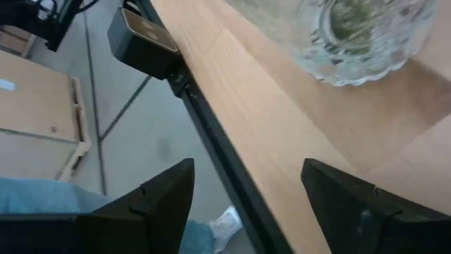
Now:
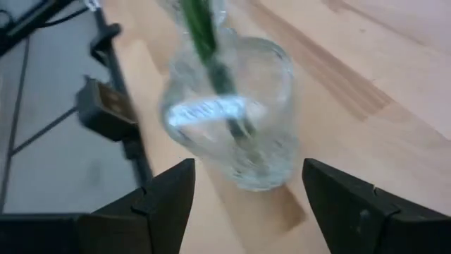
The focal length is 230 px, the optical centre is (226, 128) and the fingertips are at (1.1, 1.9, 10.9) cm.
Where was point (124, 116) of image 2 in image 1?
[162, 44]
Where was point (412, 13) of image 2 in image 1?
out of view
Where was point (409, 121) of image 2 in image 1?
out of view
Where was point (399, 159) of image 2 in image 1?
out of view
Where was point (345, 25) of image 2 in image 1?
out of view
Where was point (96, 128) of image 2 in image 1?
[133, 64]
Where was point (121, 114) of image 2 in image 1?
[159, 42]
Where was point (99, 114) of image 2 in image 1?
[131, 40]
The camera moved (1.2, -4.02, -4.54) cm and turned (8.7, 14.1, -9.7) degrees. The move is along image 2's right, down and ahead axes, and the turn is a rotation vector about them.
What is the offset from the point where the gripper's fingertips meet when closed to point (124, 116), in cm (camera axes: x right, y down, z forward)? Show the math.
Match in image 1: (162, 44)
Lens distortion: small
With the camera's turn undone = (162, 44) rotated by (-8.7, -14.1, 9.7) degrees = (114, 61)
Shift in y = 61 - 116 = -55 px
Pixels from centre = 61 - 128 = -67 px
Depth = (focal length × move down - pixels from centre × move ahead) / shift = (230 × (-4.02) - (-67) × (-4.54)) / (-55) = (-924.6 - 304.18) / (-55) = -1228.78 / (-55) = 22.3 cm
Right of the camera = (x - centre x) × depth / focal length = (124 - 226) × 22.3 / 230 = -9.9 cm
Down from the camera = (y - centre y) × depth / focal length = (116 - 128) × 22.3 / 230 = -1.2 cm
From the fingertips = (right, down, depth) - fingertips = (-9.9, -1.2, 22.3) - (1.1, 1.9, 10.9) = (-11.0, -3.1, 11.4) cm
Would the fingertips close on that exact spot? no
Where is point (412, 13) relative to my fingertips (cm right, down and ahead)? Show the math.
Match in image 1: out of view, so can't triangulate
Depth by eye ≈ 18.4 cm
Right of the camera ≈ 15.0 cm
Down from the camera ≈ -9.3 cm
From the fingertips = (right, down, depth) - fingertips = (15.0, -9.3, 18.4) - (1.1, 1.9, 10.9) = (13.9, -11.2, 7.5) cm
Would the fingertips close on that exact spot? no
